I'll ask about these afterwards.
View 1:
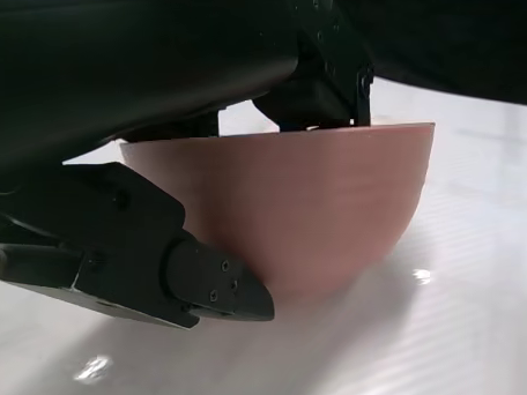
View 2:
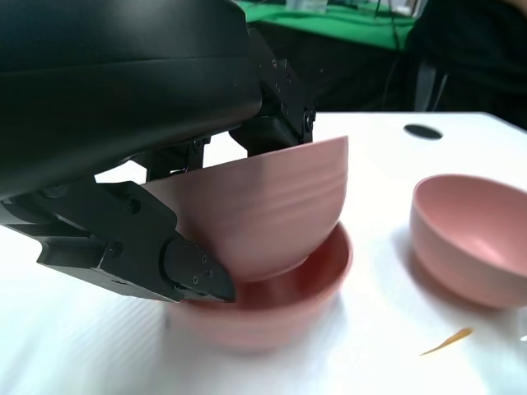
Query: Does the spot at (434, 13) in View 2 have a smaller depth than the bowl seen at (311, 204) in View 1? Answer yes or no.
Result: No.
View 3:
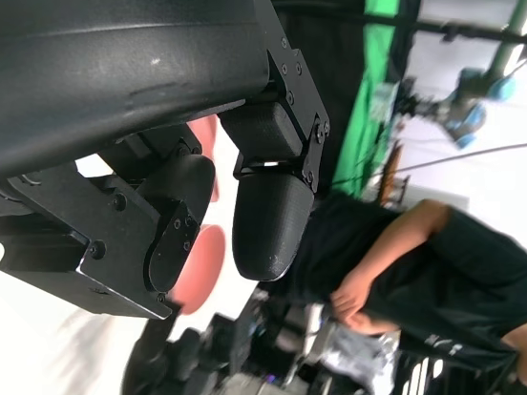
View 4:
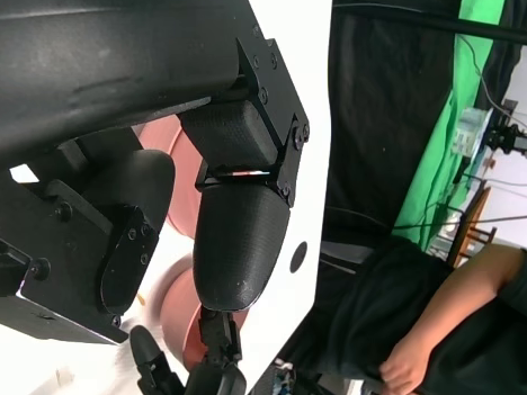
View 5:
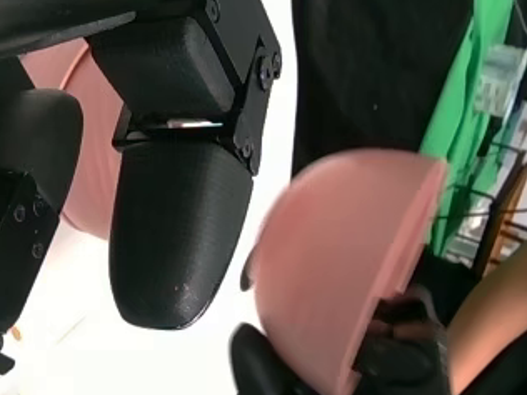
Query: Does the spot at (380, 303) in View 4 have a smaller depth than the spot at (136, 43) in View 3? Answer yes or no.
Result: No.
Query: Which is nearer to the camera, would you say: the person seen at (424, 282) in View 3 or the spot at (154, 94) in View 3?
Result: spot at (154, 94) in View 3
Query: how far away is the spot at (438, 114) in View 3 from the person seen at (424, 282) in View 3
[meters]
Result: 0.720
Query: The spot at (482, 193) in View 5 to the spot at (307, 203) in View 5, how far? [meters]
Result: 1.197
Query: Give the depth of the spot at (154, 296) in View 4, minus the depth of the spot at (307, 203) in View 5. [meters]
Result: 0.138
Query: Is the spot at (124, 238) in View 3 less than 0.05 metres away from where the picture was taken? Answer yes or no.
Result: No.
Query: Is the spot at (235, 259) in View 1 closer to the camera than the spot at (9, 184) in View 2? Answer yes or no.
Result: No.
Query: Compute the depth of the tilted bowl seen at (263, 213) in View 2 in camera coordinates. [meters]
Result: 0.117
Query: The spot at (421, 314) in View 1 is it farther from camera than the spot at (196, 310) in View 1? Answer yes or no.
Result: Yes.
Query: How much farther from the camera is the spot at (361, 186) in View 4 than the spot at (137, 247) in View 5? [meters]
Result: 0.978
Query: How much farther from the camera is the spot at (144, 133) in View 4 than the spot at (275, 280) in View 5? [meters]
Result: 0.050
